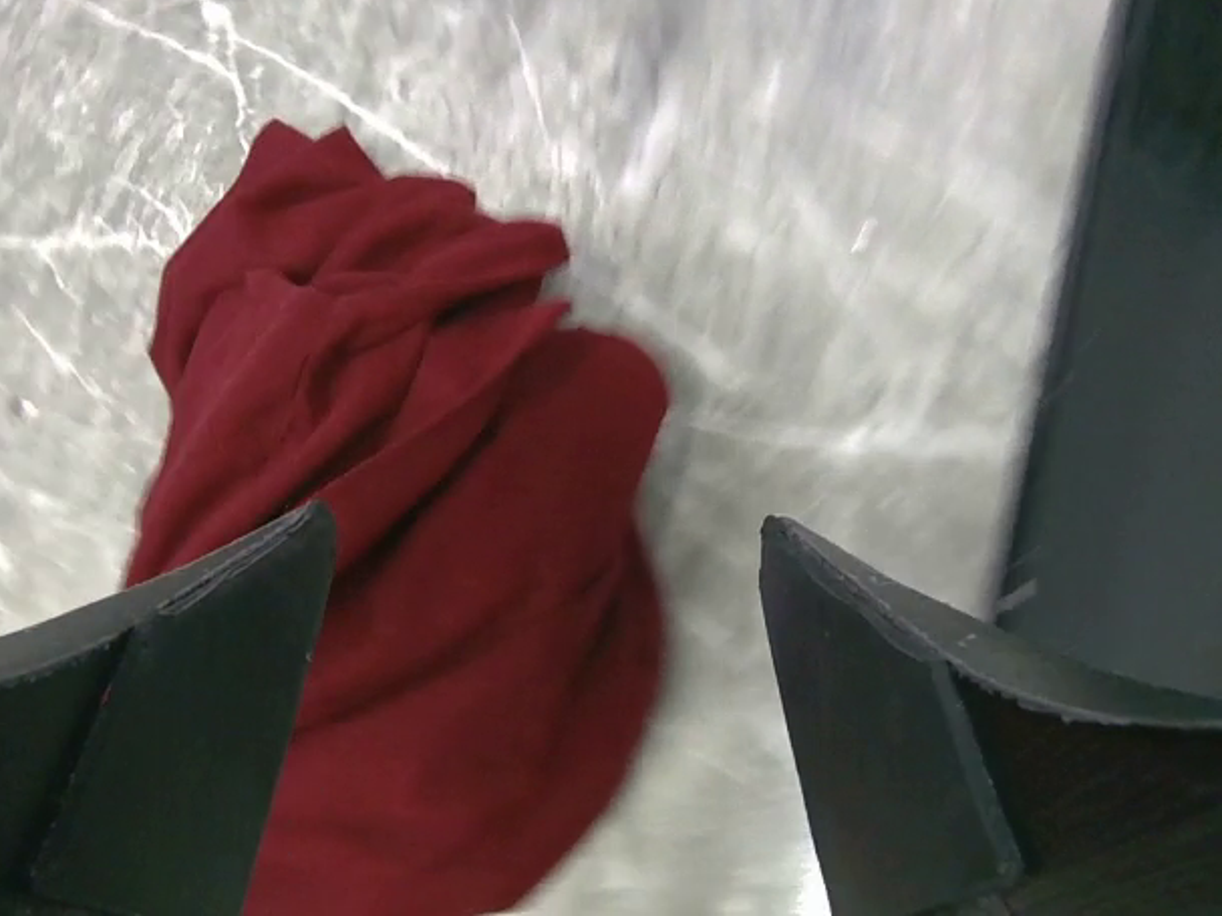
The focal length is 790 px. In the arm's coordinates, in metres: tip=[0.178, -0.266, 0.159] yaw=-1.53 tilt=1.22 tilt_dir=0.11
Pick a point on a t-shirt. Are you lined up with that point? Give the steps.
T-shirt: pixel (417, 494)
Where the gripper would land if it went straight down: (630, 611)
Gap right in the picture: about -0.055 m
Gap up in the picture: about 0.027 m
Picture right, in the arm's axes = (cos(yaw), sin(yaw)) = (cos(-1.53), sin(-1.53)) = (0.041, -0.999)
Picture up, in the arm's axes = (-sin(yaw), cos(yaw)) = (0.999, 0.041)
Move = gap right * picture right + gap up * picture up = -0.055 * (0.041, -0.999) + 0.027 * (0.999, 0.041) = (0.025, 0.056) m
New position = tip + move = (0.178, -0.266) + (0.025, 0.056) = (0.203, -0.210) m
Length of the move = sqrt(0.025^2 + 0.056^2) = 0.061 m
Lined up (within 0.02 m)? 0.061 >= 0.02, so no
